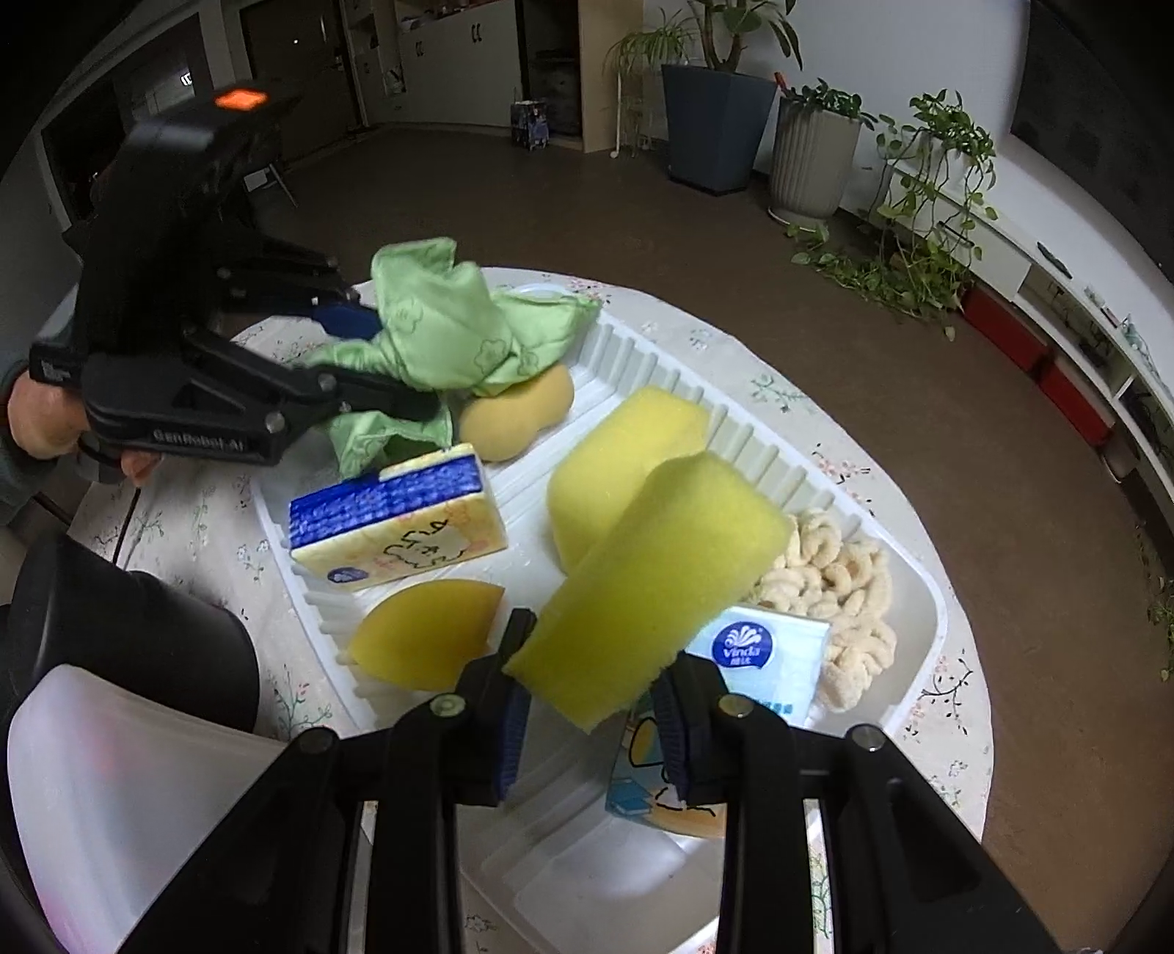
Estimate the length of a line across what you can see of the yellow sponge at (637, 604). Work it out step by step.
Physical span ≈ 6.5 cm
Endpoints: (552, 705), (745, 479)
Span in pixels = sqrt((745 - 552)^2 + (705 - 479)^2) = 297 px
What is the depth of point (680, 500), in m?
0.095
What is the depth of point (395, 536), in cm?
14.8
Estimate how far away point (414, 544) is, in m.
0.157
